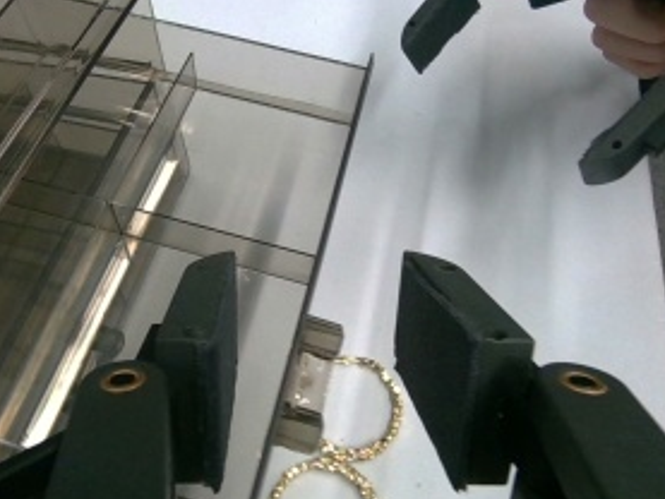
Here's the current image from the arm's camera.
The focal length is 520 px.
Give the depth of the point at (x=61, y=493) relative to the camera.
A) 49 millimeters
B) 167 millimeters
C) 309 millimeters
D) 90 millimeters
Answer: A
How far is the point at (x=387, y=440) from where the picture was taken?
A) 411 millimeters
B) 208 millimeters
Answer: B
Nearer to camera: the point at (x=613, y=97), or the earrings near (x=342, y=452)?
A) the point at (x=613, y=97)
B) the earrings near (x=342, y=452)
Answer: B
